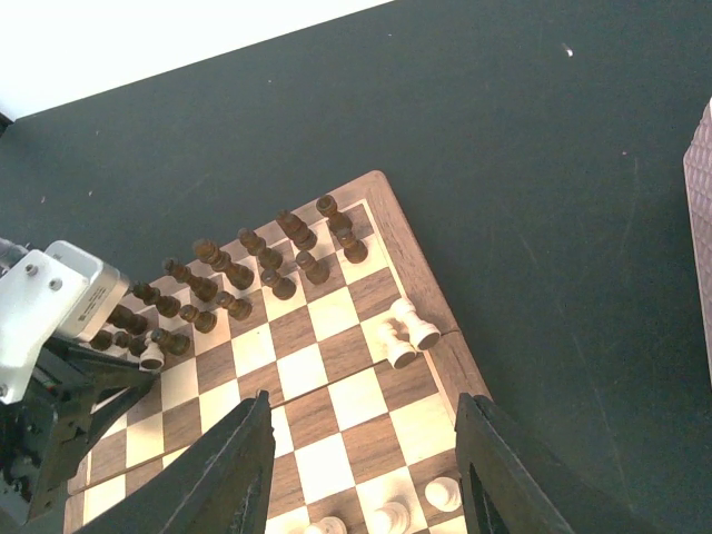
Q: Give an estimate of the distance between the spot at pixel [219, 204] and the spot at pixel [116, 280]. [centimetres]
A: 19.8 cm
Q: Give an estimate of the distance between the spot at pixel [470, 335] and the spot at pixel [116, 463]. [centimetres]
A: 25.2 cm
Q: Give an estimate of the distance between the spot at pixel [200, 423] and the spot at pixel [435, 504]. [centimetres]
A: 16.4 cm
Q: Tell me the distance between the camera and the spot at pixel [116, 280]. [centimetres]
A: 22.9 cm
